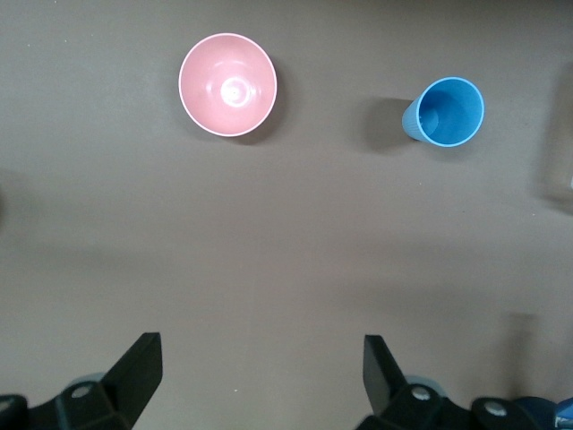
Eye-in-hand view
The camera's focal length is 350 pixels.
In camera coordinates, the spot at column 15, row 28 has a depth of 52 cm.
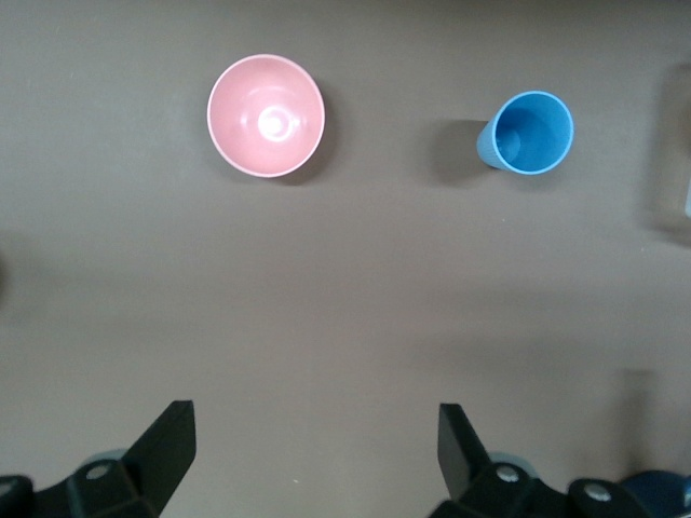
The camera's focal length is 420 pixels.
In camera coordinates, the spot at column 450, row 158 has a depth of 53 cm.
